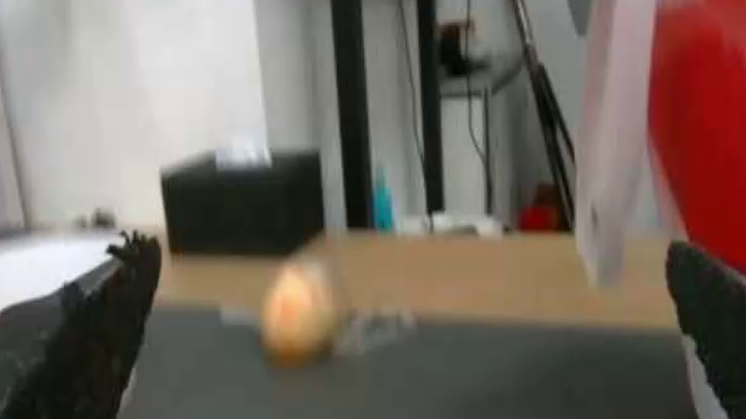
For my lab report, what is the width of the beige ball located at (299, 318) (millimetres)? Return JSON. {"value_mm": 73}
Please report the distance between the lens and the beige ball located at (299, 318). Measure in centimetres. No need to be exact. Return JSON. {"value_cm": 56}
